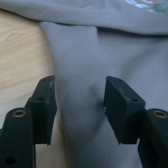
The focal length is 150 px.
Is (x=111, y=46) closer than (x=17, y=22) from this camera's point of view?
Yes

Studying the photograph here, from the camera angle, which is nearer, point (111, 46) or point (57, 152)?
point (57, 152)

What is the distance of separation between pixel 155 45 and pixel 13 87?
0.15 meters

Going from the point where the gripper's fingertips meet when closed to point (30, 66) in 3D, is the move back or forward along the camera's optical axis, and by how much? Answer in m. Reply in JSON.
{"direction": "forward", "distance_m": 0.036}

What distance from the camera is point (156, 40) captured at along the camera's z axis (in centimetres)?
17.0

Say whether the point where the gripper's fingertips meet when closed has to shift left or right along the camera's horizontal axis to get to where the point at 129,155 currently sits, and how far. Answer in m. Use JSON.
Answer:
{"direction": "right", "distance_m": 0.031}

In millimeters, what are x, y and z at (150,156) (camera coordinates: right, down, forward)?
(27, 30, 67)

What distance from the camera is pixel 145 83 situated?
0.12 meters

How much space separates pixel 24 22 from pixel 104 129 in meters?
0.16

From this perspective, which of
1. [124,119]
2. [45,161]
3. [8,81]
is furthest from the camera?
[8,81]

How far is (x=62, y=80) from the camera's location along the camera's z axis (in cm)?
11.3

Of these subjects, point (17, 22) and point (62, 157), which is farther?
point (17, 22)

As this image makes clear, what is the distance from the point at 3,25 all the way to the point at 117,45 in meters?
0.14

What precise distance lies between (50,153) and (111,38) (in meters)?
0.13

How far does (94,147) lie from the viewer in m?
0.09

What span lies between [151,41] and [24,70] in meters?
0.14

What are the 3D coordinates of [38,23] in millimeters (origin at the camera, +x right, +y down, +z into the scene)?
(-56, -74, 180)

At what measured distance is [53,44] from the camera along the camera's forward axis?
0.15 meters

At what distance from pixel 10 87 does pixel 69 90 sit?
0.06m

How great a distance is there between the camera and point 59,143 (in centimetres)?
11.8

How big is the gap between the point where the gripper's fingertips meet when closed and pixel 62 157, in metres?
0.05

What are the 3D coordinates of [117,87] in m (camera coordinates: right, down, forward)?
(0.018, 0.002, 0.084)

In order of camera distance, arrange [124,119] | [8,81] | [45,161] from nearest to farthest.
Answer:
[124,119] → [45,161] → [8,81]

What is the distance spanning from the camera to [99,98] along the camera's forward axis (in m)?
0.11

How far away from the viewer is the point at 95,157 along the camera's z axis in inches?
3.52

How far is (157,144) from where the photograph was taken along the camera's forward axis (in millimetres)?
58

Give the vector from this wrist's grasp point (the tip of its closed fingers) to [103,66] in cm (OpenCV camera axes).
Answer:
(1.9, -2.2, 1.5)
